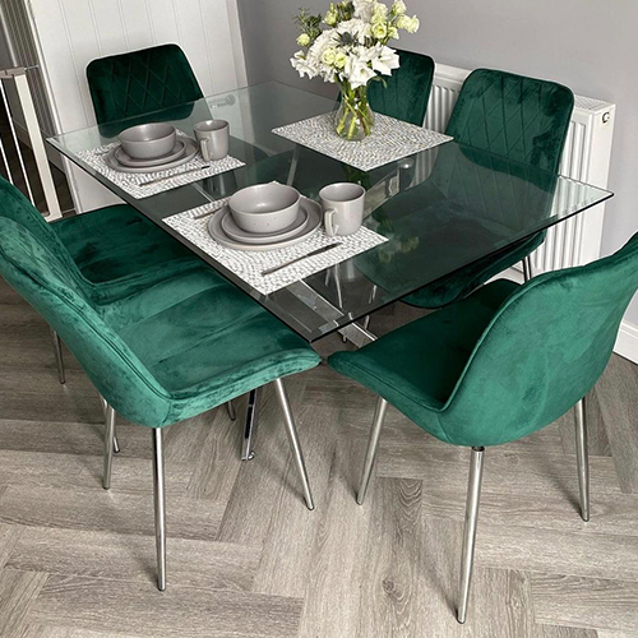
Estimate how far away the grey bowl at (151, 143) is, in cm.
216.2
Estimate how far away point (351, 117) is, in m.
2.152
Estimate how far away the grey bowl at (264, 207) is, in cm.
178.0
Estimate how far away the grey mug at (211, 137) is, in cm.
213.3
